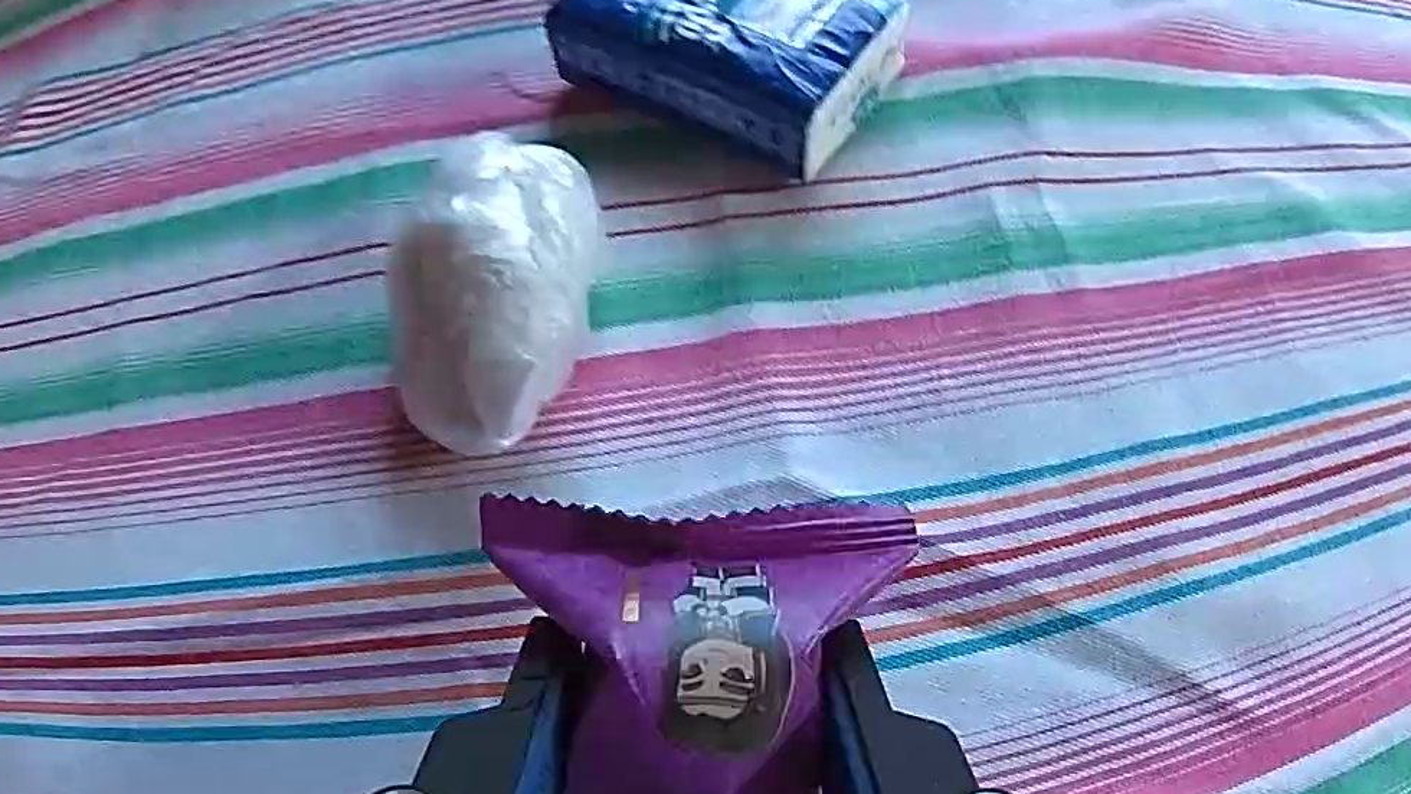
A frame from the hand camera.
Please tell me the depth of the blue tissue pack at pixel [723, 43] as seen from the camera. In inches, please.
7.3 inches

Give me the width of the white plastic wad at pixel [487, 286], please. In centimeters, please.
3.9 centimeters

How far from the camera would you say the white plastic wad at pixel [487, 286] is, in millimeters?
149 millimeters

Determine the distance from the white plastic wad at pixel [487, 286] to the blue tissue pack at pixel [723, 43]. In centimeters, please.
8.2 centimeters

